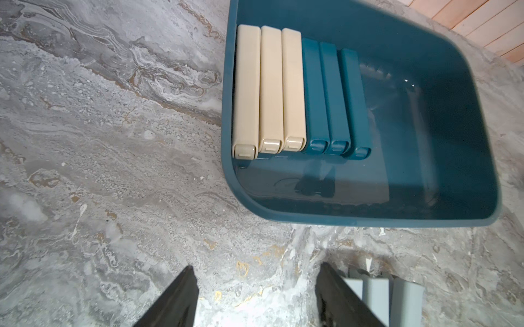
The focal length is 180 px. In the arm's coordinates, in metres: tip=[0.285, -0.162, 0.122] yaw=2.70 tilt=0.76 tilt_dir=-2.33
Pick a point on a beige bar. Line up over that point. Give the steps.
Beige bar: pixel (244, 150)
Spot straight below the gripper: (229, 241)
Offset right in the picture ≈ 0.007 m
Offset up in the picture ≈ 0.085 m
Picture right, in the arm's axes = (cos(yaw), sin(yaw)) = (cos(2.70), sin(2.70)) = (-0.904, 0.427)
Picture up, in the arm's axes = (-sin(yaw), cos(yaw)) = (-0.427, -0.904)
Move = offset right × picture right + offset up × picture up = 0.007 × (-0.904, 0.427) + 0.085 × (-0.427, -0.904) = (-0.043, -0.074) m
New position = tip + move = (0.285, -0.162) + (-0.043, -0.074) = (0.242, -0.236) m
Length of the move = √((-0.043)² + (-0.074)²) = 0.086 m
Lined up already (within 0.02 m)? 0.086 ≥ 0.02, so no
